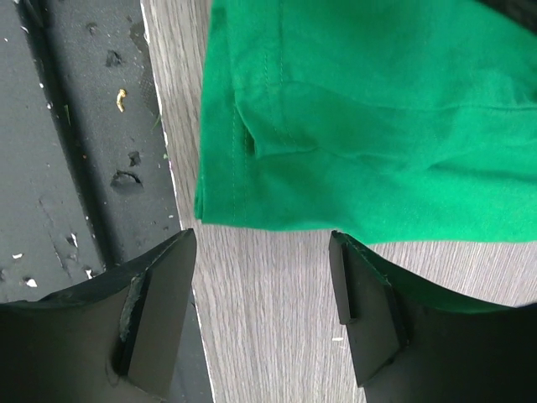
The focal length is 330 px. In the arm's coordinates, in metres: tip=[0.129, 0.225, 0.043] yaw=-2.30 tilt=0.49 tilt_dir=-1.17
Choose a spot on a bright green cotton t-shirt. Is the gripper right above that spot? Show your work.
Bright green cotton t-shirt: at (377, 126)
Spot straight below the gripper: (256, 223)
Error right in the picture ≈ 0.051 m
Error up in the picture ≈ 0.050 m
Picture right, in the arm's axes = (cos(yaw), sin(yaw)) = (cos(-2.30), sin(-2.30)) = (-0.666, -0.746)
Picture up, in the arm's axes = (-sin(yaw), cos(yaw)) = (0.746, -0.666)
Move = error right · picture right + error up · picture up = 0.051 · (-0.666, -0.746) + 0.050 · (0.746, -0.666) = (0.003, -0.071) m
Goal = tip + move = (0.129, 0.225) + (0.003, -0.071) = (0.132, 0.154) m
Distance to move = √(0.003² + (-0.071)²) = 0.071 m
Lined up (within 0.02 m)? 0.071 ≥ 0.02, so no
